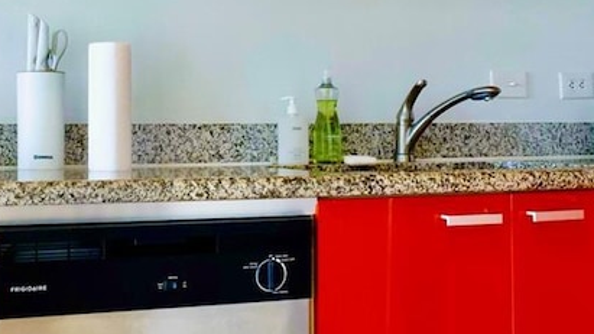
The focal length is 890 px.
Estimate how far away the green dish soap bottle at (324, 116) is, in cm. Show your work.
Edge pixels: (327, 74), (326, 167)
Real span ≈ 23.6 cm
Apparent span = √((327 - 326)² + (167 - 74)²) = 93 px
Distance from the camera = focal length × real span / apparent span = 890 × 23.6 / 93 = 225.8 cm
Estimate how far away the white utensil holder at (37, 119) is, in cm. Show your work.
Edge pixels: (40, 70), (40, 180)
Real span ≈ 23.8 cm
Apparent span = 180 - 70 = 110 px
Distance from the camera = focal length × real span / apparent span = 890 × 23.8 / 110 = 192.6 cm
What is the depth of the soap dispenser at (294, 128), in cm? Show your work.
Edge pixels: (292, 97), (292, 168)
Real span ≈ 17.5 cm
Apparent span = 168 - 97 = 71 px
Distance from the camera = focal length × real span / apparent span = 890 × 17.5 / 71 = 219.4 cm
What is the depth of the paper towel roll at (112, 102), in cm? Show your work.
Edge pixels: (110, 41), (109, 180)
Real span ≈ 29.7 cm
Apparent span = √((110 - 109)² + (180 - 41)²) = 139 px
Distance from the camera = focal length × real span / apparent span = 890 × 29.7 / 139 = 190.2 cm
